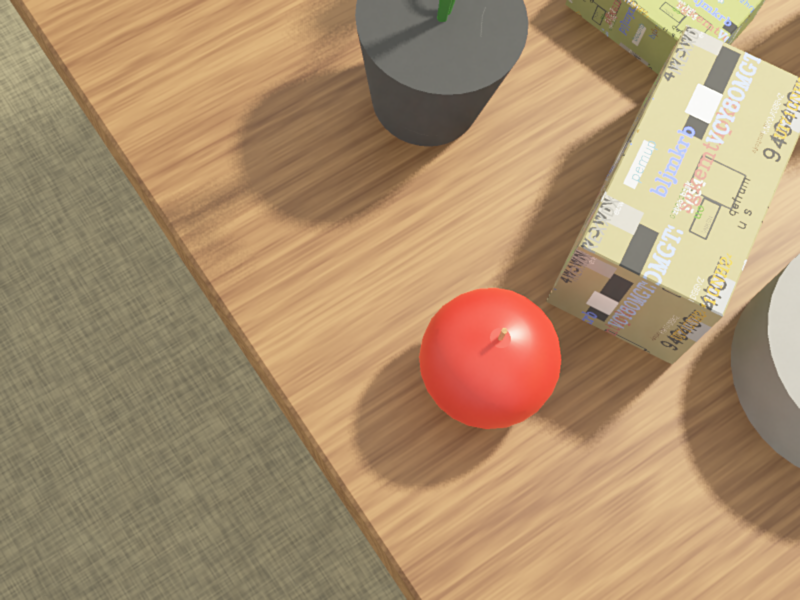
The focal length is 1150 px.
**Tell me the distance from the camera to the spot at column 179, row 520. Answer in inches.**
45.6

**Quick one: depth of the spot at column 649, row 420 (inches)?**
21.9

**hey which is further back, the spot at column 551, row 473 or the spot at column 136, row 211**
spot at column 136, row 211

**Please report the distance between the lens and the box near column 683, row 198. Answer in inches.**
20.3

**Of the spot at column 66, row 561 and the spot at column 747, row 501, which lies nearer to the camera?**
spot at column 747, row 501

**So is the spot at column 415, row 33 further from the camera than 10 inches, would you say? Write 1 for yes and 0 for no.**
1

**What's the distance between the box near column 683, row 198 and the spot at column 747, row 501 (inches)?**
5.9

